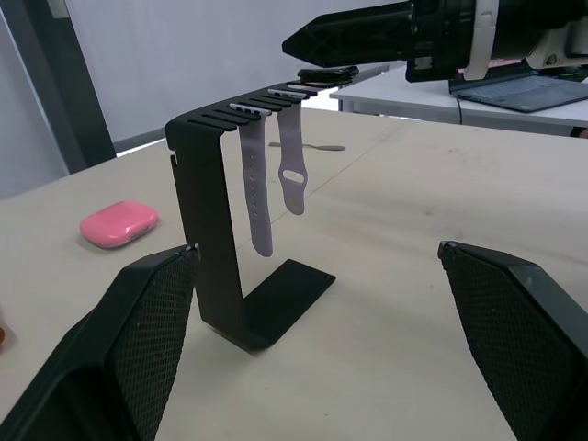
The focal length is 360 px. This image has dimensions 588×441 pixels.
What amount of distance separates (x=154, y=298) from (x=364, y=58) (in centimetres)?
20.7

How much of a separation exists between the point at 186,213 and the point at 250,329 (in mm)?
121

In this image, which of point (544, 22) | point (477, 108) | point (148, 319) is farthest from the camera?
point (477, 108)

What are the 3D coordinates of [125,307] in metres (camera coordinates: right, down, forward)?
(-0.030, 0.015, 0.064)

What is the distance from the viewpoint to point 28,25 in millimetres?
642

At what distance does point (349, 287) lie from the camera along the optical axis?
335 mm

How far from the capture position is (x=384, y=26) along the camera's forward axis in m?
0.209

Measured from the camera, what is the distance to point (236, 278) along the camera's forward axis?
22.2cm

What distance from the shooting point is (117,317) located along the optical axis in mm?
62

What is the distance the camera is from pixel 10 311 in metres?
0.342

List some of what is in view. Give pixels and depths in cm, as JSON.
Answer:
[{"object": "stand", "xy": [224, 241], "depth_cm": 21.2}]

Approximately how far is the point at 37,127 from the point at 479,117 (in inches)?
42.00

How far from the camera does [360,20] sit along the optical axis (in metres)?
0.213

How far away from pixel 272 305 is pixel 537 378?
26.4cm

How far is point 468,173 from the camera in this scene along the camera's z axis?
51.4cm

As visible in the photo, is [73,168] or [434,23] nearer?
[434,23]

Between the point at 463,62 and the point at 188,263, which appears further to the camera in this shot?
the point at 463,62

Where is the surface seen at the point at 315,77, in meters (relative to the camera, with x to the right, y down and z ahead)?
(0.014, -0.095, 0.237)
